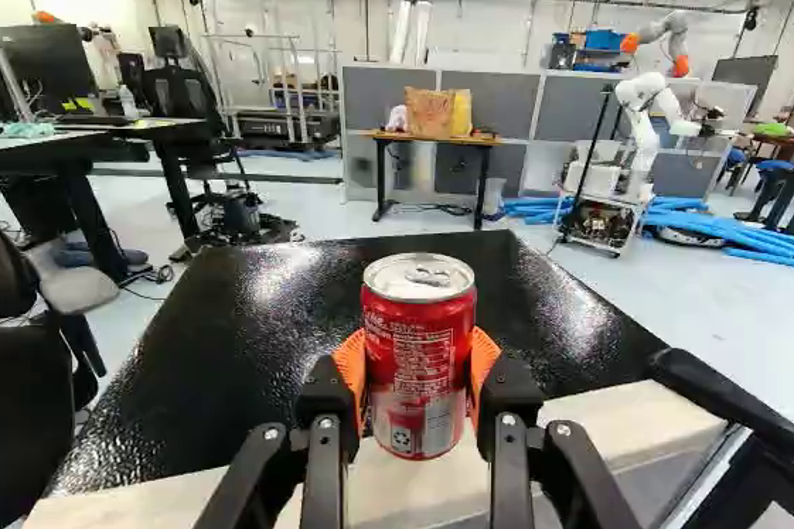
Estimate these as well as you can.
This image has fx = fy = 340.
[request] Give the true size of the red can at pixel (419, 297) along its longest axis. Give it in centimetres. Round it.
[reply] I'd guess 11 cm.
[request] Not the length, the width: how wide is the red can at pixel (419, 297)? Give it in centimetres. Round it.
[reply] Somewhere near 5 cm.
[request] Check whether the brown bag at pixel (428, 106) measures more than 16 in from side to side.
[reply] nope
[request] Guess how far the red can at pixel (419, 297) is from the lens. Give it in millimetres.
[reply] Its depth is about 143 mm.
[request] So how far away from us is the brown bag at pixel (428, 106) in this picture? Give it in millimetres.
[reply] 2415 mm from the camera.
